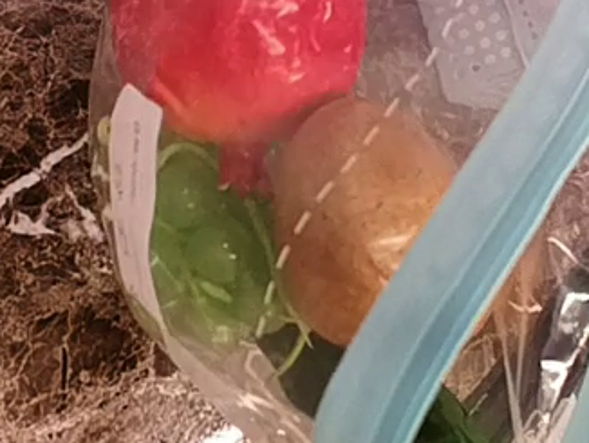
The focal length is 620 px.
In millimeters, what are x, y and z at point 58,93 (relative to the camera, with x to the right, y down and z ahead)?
(-107, -55, 262)

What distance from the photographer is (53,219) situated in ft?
0.813

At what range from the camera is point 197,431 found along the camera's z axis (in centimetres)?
26.7

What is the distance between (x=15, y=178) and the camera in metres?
0.240

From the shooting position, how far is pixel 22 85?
250mm

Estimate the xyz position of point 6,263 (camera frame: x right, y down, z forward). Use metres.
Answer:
(-0.115, 0.018, 0.230)

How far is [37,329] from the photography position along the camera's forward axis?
0.232 m

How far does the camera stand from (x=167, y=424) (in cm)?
25.9

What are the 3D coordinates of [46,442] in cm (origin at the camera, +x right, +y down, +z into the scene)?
(-9.8, 8.6, 22.0)

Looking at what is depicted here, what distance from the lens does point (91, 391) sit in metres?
0.239

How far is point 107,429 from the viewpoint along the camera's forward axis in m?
0.239

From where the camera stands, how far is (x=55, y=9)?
0.882 feet
